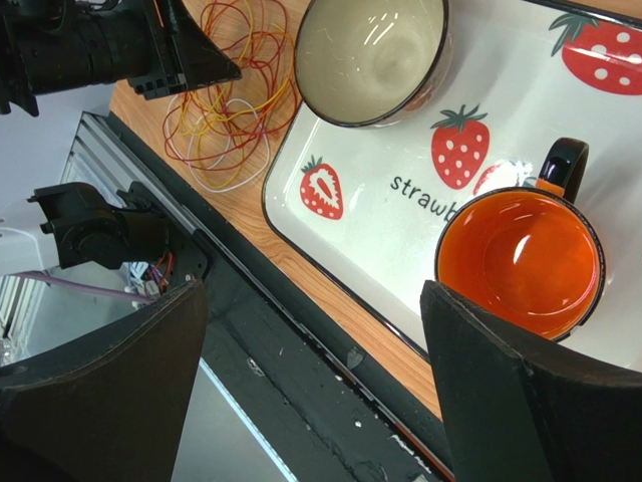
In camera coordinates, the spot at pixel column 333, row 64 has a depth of 36.5 cm.
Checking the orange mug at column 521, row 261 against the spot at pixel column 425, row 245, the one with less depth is the orange mug at column 521, row 261.
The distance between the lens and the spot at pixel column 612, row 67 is 28.3 cm.
